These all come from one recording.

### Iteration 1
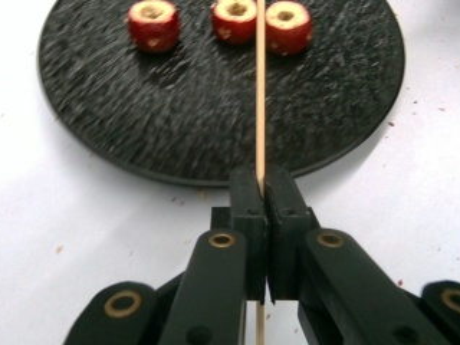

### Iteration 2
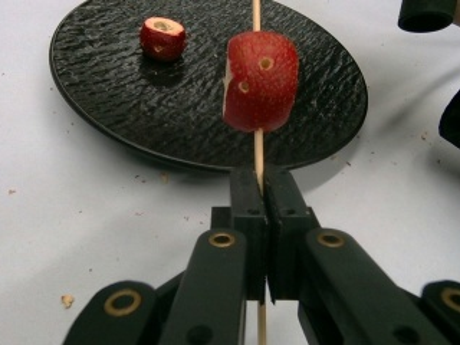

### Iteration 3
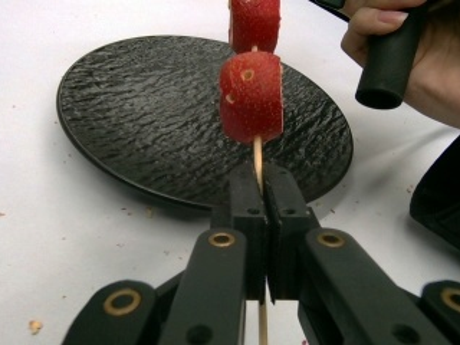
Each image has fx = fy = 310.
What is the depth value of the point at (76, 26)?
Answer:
0.310m.
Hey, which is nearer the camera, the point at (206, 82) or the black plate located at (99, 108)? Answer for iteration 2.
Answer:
The black plate located at (99, 108).
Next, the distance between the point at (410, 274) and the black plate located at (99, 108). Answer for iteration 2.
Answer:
0.180m.
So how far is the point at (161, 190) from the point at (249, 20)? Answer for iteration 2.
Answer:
0.179m.
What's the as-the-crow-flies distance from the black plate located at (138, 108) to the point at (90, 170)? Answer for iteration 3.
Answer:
0.059m.
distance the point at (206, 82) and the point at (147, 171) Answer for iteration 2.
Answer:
0.079m.
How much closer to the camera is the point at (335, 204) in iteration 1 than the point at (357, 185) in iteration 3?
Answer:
0.073m.
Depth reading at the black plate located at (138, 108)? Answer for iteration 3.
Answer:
0.219m.
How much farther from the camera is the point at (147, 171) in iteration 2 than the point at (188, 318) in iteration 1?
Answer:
0.116m.
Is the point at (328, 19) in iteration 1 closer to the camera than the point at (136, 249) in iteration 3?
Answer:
Nope.
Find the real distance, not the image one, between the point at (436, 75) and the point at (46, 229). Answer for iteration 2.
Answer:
0.338m.
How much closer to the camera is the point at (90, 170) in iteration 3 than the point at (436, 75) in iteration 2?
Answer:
0.110m.
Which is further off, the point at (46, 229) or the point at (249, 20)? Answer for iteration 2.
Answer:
The point at (249, 20).
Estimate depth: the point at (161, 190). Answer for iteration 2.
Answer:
0.161m.
